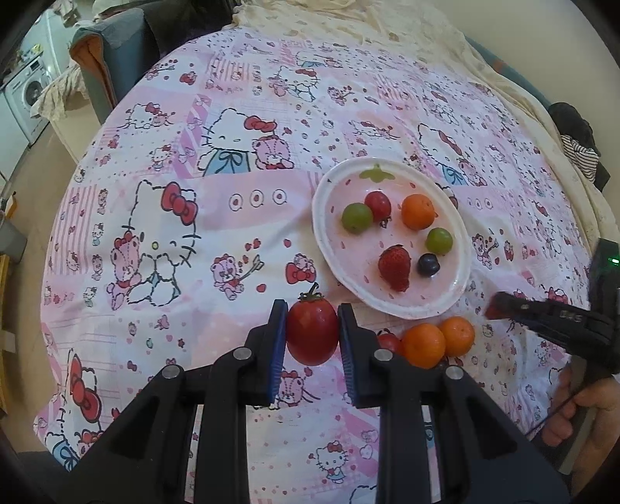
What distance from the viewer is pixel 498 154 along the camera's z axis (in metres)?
0.376

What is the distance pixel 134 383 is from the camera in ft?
0.410

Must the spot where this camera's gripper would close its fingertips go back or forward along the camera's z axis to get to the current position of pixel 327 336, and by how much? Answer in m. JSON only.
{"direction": "back", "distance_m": 0.026}

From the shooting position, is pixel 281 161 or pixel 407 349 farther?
pixel 281 161

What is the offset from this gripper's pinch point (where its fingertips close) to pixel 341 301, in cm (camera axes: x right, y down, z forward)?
(2.7, 1.2, 7.9)

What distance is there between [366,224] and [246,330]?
0.507 ft

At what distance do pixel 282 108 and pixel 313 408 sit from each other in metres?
0.364

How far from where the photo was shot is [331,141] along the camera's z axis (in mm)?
287

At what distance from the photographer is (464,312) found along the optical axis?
22.8cm

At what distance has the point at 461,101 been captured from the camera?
0.468 metres

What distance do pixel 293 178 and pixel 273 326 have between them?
0.182 metres

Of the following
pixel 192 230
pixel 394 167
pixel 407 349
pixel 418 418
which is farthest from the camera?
pixel 394 167

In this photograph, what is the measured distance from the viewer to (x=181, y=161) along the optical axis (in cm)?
22.0

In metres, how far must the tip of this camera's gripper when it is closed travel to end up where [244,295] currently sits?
0.082

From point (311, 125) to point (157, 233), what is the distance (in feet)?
0.774

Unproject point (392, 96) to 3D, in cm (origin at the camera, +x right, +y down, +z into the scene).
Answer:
(16.0, -30.0, 38.2)

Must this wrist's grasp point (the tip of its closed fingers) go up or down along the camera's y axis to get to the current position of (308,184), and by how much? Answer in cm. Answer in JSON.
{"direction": "up", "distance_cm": 10.2}

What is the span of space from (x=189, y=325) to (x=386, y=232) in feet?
0.720

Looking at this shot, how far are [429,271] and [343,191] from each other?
131 mm

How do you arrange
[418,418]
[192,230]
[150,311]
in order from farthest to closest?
[192,230] → [150,311] → [418,418]

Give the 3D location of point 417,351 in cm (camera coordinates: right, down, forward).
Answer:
(9.1, 8.9, 17.9)

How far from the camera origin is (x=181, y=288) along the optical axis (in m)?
0.183

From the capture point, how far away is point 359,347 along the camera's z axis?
0.276 feet

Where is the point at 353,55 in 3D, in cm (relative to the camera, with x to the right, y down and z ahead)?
(11.1, -51.3, 47.4)

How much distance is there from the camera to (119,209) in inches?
7.13

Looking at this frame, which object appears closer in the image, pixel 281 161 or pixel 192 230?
pixel 192 230

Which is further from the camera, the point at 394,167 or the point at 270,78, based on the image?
the point at 270,78
